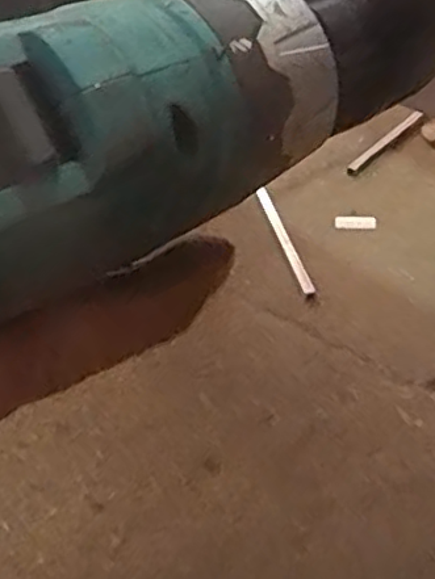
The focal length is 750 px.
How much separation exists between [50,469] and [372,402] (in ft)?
1.624

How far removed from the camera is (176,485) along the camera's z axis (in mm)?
1098

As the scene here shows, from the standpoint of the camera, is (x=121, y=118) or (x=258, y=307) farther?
(x=258, y=307)

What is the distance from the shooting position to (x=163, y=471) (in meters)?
1.116

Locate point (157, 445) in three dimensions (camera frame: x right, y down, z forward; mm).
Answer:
(-90, 230, 1152)

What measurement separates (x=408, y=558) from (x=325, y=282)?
0.552 meters

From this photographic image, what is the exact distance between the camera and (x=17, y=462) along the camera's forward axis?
114.1 centimetres

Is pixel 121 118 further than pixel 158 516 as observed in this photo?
No

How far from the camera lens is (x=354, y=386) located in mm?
1220

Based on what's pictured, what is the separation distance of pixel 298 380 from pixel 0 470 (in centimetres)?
47.6

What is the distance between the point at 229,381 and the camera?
124.5 centimetres

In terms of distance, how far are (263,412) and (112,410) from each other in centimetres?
23.6

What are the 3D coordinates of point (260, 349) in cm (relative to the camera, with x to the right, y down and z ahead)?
(7.3, 9.9, 129.0)

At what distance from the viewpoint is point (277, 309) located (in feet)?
4.444

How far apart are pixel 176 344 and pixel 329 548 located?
42.1 cm

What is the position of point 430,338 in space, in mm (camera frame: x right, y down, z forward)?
(359, 79, 1296)

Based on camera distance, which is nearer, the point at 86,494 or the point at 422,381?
the point at 86,494

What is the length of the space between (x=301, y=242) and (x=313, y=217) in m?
0.091

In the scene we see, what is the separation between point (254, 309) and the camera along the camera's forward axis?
1354 millimetres

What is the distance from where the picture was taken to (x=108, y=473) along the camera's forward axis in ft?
3.663

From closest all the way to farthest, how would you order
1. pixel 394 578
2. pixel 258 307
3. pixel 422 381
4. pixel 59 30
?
pixel 59 30 < pixel 394 578 < pixel 422 381 < pixel 258 307

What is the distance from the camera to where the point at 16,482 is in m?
1.117

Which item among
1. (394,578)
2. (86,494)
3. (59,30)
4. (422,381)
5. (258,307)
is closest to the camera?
(59,30)
